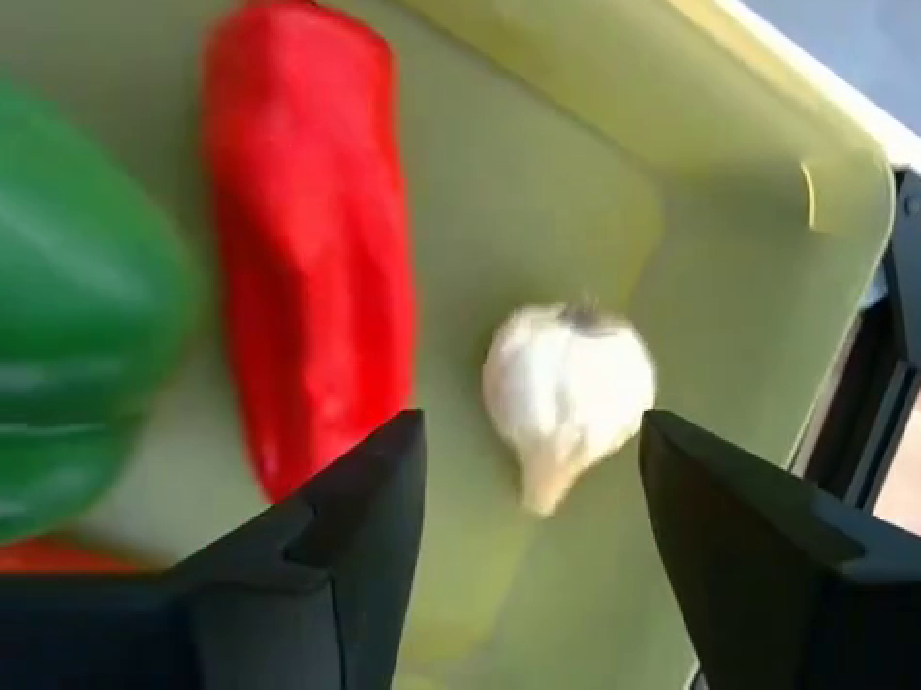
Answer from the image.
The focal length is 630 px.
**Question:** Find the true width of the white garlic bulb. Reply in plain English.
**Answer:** The breadth of the white garlic bulb is about 5.0 cm.

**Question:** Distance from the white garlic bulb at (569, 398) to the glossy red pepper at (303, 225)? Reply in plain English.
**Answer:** distance from the glossy red pepper at (303, 225) to the white garlic bulb is roughly 8.3 cm

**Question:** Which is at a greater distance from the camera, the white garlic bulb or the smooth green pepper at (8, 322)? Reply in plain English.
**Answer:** Seen from the camera, of the white garlic bulb and the smooth green pepper at (8, 322) the further one is the white garlic bulb.

